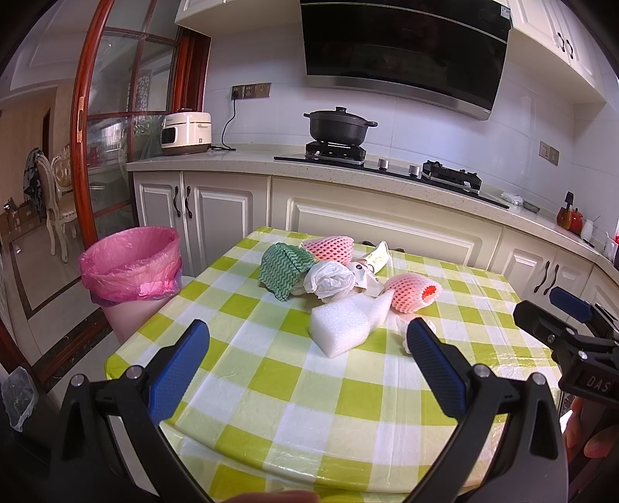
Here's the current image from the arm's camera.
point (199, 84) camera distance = 1100 mm
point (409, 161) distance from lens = 1048 mm
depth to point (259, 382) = 270 mm
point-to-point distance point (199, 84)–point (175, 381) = 1643 mm
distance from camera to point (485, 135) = 852 mm
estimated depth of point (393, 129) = 1004 mm
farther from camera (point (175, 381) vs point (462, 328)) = point (462, 328)
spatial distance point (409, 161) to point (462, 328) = 928 mm
